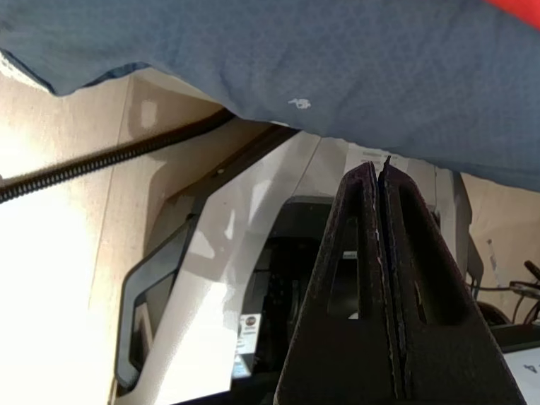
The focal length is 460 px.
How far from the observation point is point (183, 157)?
75.9 centimetres

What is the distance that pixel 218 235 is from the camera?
558 millimetres

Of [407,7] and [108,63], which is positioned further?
[108,63]

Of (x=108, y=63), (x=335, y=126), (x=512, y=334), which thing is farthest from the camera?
(x=512, y=334)

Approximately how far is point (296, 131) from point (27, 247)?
0.443 metres

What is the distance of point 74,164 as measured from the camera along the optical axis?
27.85 inches

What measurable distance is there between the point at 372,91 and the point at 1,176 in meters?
0.601

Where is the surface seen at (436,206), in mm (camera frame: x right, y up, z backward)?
(251, -6, -664)

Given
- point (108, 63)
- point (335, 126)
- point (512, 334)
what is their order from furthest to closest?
1. point (512, 334)
2. point (335, 126)
3. point (108, 63)

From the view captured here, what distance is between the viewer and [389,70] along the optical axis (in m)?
0.240

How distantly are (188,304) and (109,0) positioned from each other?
42.5 cm

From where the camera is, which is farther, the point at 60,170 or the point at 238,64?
the point at 60,170

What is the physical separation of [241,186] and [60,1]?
1.149 feet

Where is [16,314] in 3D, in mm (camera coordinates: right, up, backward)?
(-376, -169, -744)

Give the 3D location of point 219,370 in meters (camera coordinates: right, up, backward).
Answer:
(-0.063, -0.217, -0.607)

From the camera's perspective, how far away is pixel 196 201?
55.8 centimetres

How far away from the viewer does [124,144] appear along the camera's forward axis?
2.381 ft

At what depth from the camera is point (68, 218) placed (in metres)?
0.727

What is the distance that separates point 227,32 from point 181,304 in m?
0.419

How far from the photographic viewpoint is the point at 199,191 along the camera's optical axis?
1.848 ft

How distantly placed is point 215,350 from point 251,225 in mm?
171

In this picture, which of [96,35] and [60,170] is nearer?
[96,35]

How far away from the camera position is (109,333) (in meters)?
0.803
